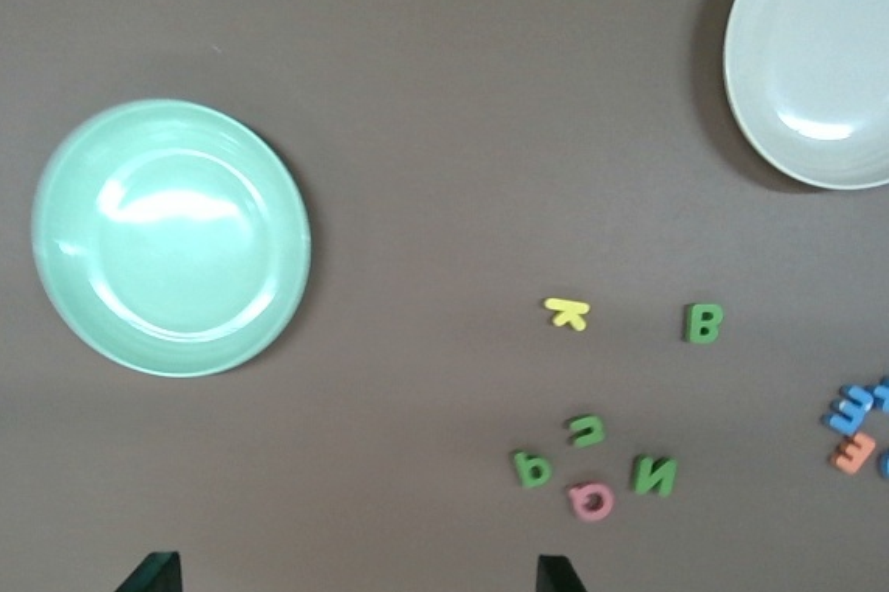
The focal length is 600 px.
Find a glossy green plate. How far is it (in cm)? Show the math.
Position in the image: (171, 244)
Edges: (33, 238), (310, 238)
Apparent span = 310 - 33 = 277 px
Real span ≈ 20.2 cm
Depth = focal length × real span / apparent span = 600 × 20.2 / 277 = 43.8 cm
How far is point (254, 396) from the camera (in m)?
0.486
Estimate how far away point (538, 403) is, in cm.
49.1
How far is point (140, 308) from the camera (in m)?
0.469
